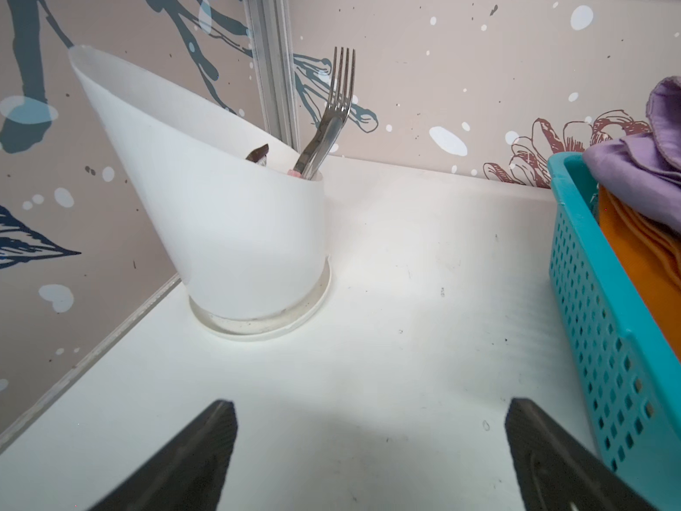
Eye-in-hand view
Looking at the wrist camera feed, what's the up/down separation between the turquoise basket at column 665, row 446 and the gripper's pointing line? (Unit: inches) down: 1.1
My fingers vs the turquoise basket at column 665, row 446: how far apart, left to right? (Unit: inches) right: 4.5
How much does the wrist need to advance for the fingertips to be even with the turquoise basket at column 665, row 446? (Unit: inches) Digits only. 0.2
